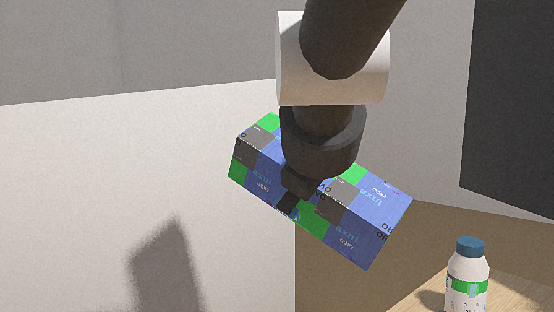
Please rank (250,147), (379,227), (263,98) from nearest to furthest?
(379,227) → (250,147) → (263,98)

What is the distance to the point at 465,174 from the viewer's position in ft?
2.18

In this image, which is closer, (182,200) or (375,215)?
(375,215)

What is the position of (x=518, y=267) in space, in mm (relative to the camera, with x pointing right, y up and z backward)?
(1080, -496, -2157)

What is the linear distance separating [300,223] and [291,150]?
15.6 cm

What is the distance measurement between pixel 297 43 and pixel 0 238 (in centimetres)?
47.4

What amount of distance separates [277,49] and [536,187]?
1.319 ft

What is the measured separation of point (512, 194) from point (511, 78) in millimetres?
143

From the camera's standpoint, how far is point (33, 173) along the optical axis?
596 mm

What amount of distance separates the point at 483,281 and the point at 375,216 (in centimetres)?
16.1

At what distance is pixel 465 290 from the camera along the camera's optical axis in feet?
1.78

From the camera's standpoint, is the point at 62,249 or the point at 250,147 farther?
the point at 62,249

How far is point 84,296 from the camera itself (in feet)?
2.20

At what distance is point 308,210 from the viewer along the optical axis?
1.735 feet

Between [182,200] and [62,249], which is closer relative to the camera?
[62,249]

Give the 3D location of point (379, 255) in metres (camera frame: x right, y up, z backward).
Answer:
(0.486, -0.472, -2.278)

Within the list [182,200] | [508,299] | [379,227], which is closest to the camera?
[379,227]

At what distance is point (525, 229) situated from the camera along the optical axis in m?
2.57

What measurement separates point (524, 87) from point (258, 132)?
1.040 ft

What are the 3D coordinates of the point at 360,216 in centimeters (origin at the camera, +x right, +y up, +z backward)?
(8.5, -6.2, -49.0)

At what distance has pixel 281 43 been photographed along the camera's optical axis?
0.30m

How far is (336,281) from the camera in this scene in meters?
2.05

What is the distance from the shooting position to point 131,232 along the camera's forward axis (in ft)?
2.33
